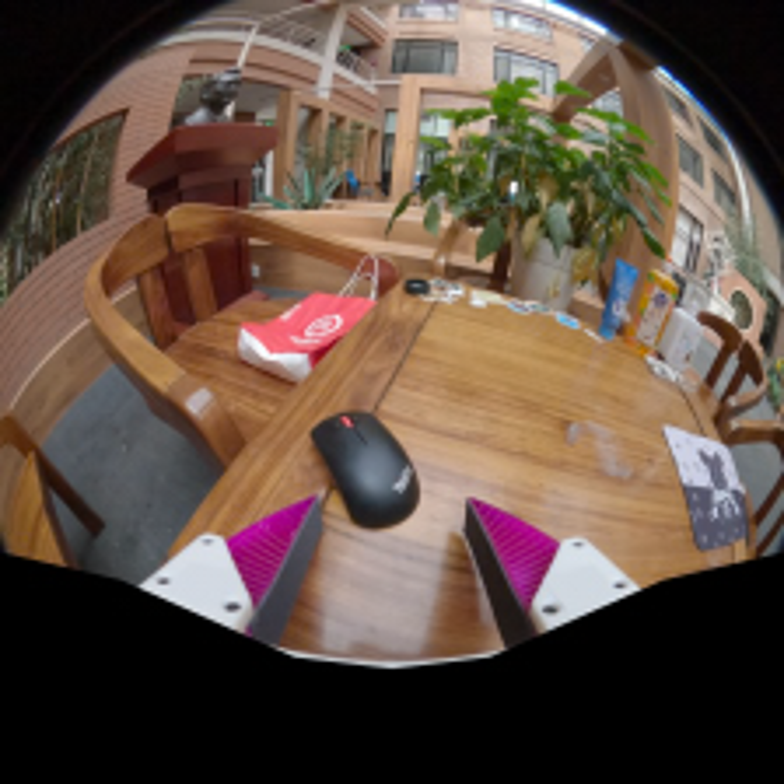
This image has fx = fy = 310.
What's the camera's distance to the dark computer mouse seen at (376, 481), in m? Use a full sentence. The camera is separated from the dark computer mouse seen at (376, 481) by 0.194 metres.
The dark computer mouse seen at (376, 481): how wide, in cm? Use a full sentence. The dark computer mouse seen at (376, 481) has a width of 5.1 centimetres.
